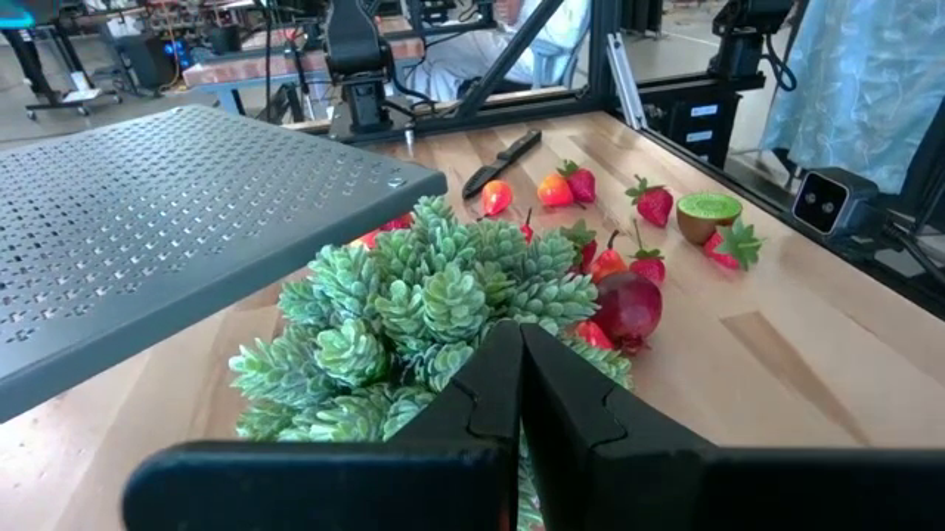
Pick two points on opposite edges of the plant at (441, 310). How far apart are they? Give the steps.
True size ≈ 12.7 cm
Opposite edges: (233, 357), (589, 277)
Size in the image = sqrt((589 - 233)^2 + (357 - 277)^2) = 365 px
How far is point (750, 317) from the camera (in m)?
0.354
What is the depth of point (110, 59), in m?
3.773
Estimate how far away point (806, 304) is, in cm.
35.9
